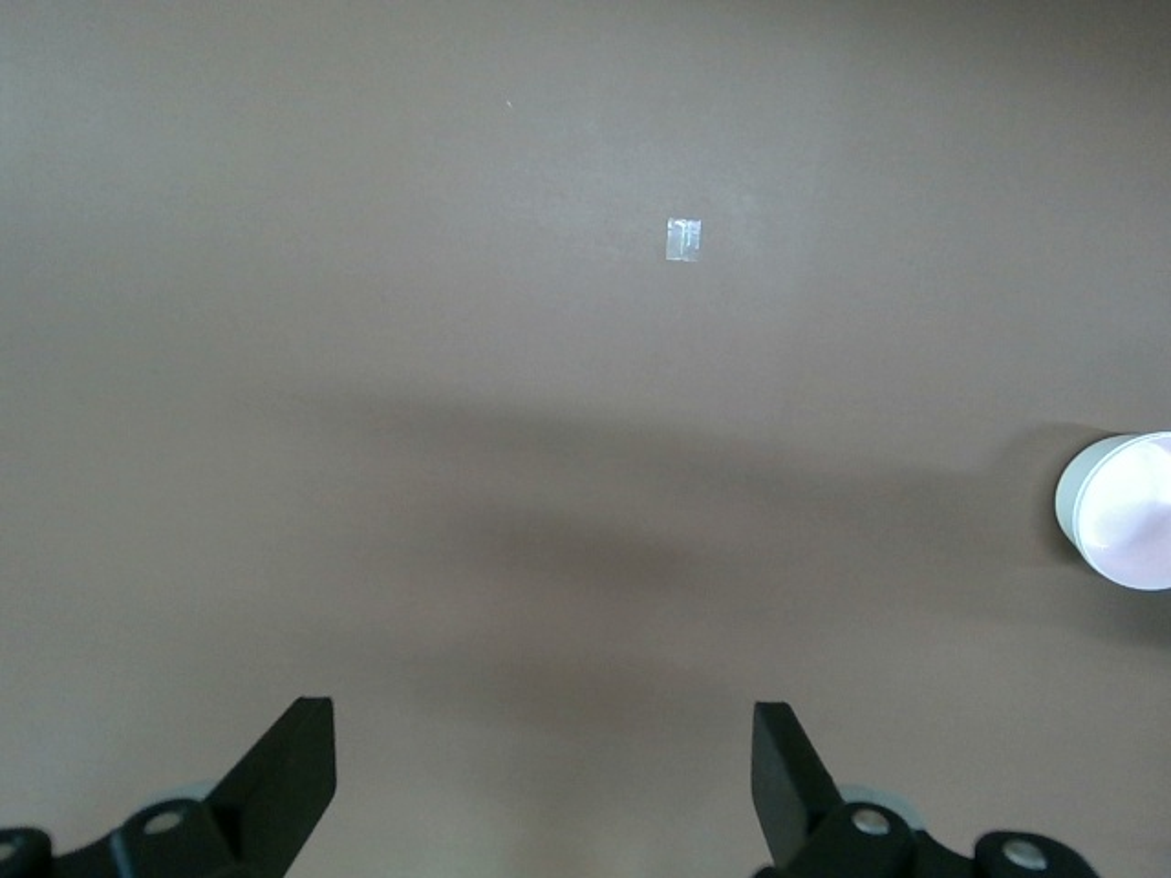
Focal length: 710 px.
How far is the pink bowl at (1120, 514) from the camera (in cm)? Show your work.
Actual span ≈ 11.3 cm
Edges: (1112, 436), (1112, 582)
Span in pixels = 582 - 436 = 146 px
Distance from the camera = focal length · actual span / span in pixels = 710 · 11.3 / 146 = 55.0 cm
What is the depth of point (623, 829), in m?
0.641
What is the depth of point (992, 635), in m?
0.589
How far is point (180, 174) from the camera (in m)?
0.539
